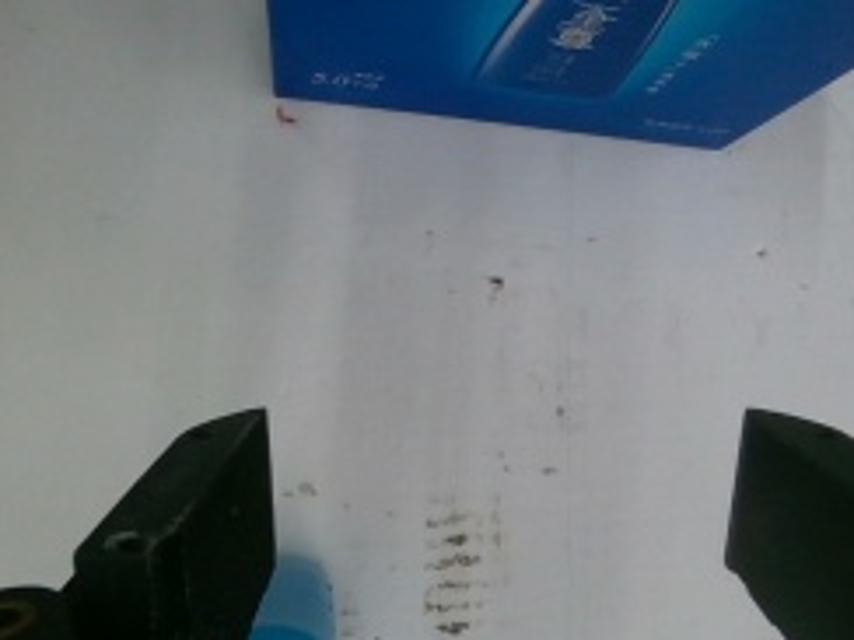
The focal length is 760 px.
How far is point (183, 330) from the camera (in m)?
0.373
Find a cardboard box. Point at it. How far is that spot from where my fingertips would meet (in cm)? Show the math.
Where the fingertips would meet: pixel (492, 463), depth ≈ 11.2 cm
Cardboard box: pixel (663, 71), depth ≈ 33.1 cm
Ahead = object depth - fingertip depth = 33.1 - 11.2 = 21.9 cm
Right of the fingertips ≈ 9.2 cm
Down from the fingertips ≈ -15.8 cm
Straight-line distance = √(ahead² + right² + down²) = √(21.9² + 9.2² + (-15.8)²) = 28.5 cm
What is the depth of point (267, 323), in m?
0.379
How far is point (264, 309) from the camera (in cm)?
37.9
